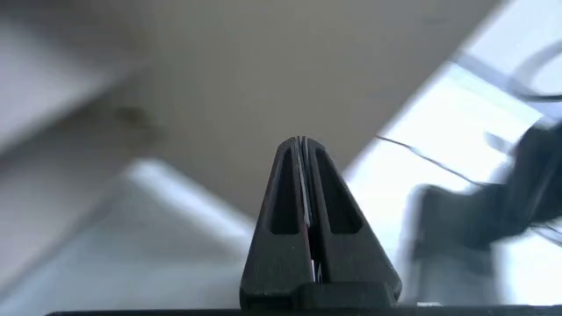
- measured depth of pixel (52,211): 54.4cm
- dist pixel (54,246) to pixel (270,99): 57.3cm
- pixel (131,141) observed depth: 65.0cm
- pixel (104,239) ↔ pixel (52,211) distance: 14.9cm
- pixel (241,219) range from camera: 81.8cm
